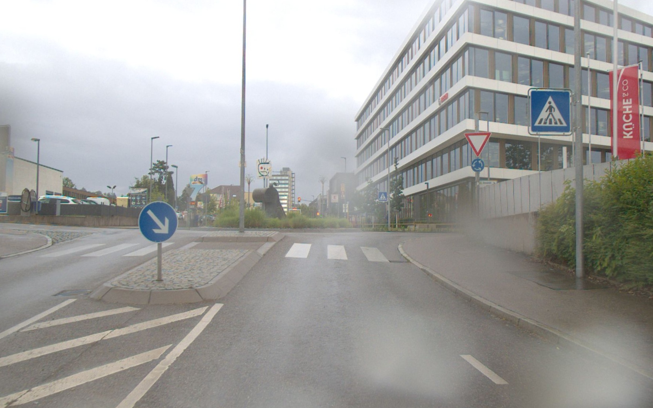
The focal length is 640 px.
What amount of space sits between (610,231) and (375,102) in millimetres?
42273

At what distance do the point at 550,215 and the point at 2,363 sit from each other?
429 inches

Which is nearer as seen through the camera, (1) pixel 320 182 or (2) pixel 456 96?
(2) pixel 456 96

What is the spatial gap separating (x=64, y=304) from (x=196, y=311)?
181 centimetres

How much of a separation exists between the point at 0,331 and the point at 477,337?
17.3ft

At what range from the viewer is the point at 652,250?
30.1 feet

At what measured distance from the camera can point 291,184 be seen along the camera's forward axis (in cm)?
968

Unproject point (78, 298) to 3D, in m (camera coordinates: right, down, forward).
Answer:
(-3.47, 1.26, 9.05)

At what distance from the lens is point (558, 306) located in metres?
8.85

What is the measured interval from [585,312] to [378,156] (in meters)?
44.7

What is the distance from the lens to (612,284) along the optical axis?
10.5 metres

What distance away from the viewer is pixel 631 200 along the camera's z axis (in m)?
9.81

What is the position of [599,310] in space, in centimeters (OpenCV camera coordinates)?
(361, 135, 834)

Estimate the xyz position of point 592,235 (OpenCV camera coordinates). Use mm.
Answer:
(4864, 558, 11543)

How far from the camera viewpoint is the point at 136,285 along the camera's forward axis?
9377 mm

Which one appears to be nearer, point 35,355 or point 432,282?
point 35,355

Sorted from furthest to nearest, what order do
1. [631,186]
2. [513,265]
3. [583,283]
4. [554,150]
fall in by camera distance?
[554,150] → [513,265] → [583,283] → [631,186]

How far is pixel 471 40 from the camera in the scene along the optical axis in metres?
11.7

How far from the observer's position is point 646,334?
6.94 m

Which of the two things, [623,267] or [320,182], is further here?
[320,182]

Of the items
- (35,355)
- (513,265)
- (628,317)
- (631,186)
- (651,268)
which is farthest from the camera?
(513,265)

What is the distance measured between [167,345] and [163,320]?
1.24m

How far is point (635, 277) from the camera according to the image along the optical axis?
993cm
